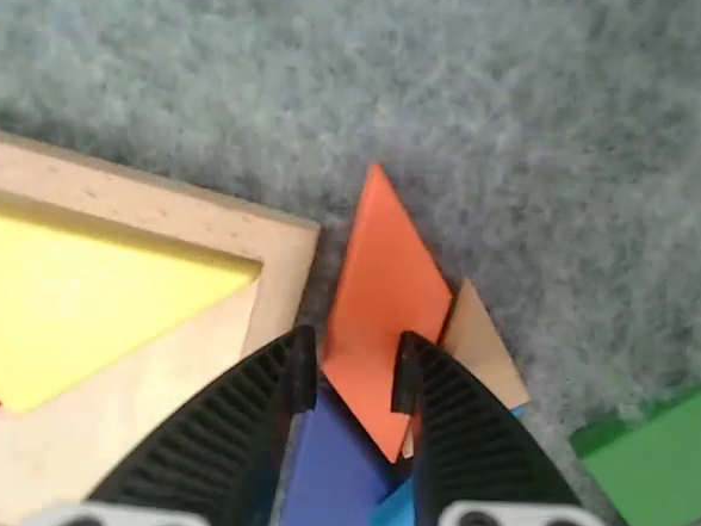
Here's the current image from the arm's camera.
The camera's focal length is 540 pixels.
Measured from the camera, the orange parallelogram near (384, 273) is 116 millimetres away.
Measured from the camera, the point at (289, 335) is 118 millimetres away.
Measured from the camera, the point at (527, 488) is 81 millimetres away.
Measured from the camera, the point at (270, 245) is 113 millimetres away.
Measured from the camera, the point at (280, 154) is 115 millimetres away.
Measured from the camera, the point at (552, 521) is 74 millimetres away.
